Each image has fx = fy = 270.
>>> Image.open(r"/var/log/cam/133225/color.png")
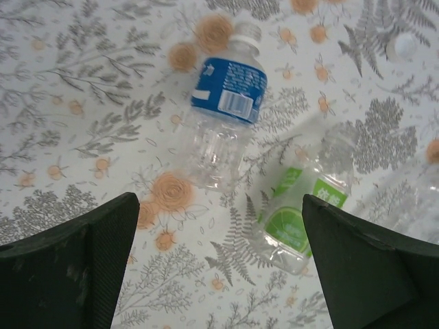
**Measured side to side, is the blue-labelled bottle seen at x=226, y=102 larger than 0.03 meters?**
yes

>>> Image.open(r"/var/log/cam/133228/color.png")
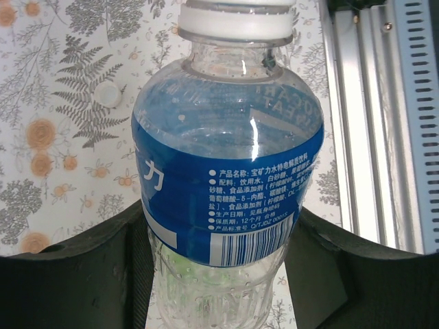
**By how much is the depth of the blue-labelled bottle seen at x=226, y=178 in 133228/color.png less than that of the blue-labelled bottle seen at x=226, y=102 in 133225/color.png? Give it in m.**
0.163 meters

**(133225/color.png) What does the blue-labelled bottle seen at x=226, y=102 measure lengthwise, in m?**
about 0.183 meters

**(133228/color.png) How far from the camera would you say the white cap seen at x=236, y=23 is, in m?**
about 0.063 meters

